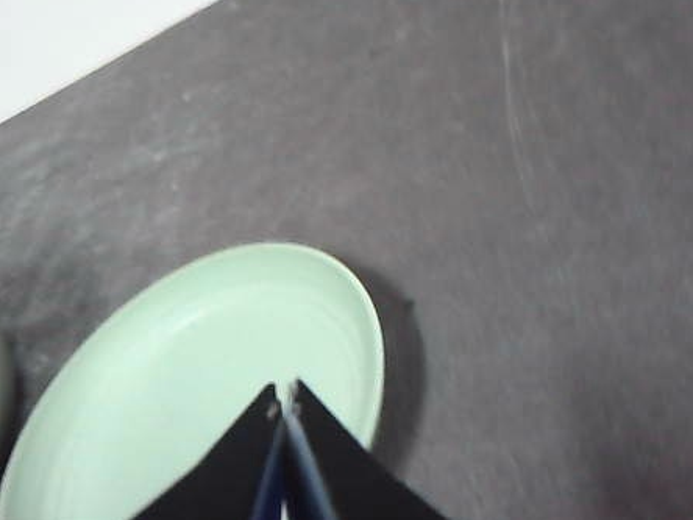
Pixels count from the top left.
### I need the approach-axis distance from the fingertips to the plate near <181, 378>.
About 0.199m

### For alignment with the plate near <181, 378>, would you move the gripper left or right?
Left

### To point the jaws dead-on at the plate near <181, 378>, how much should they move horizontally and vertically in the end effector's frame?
Left: 0.053m / down: 0.112m

